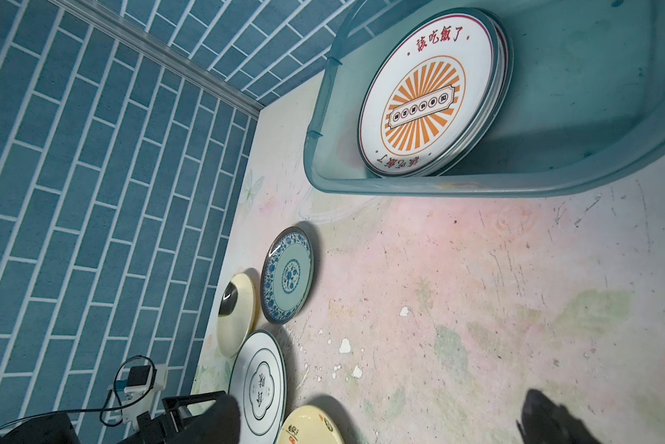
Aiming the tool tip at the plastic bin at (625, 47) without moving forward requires 20.5 cm to the right and 11.3 cm up.
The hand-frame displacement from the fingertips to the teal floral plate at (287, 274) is 14.6 cm to the left, 18.1 cm down and 35.0 cm forward.
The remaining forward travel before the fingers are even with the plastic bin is 21.5 cm.
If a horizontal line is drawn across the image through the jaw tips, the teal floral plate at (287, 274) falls above it.
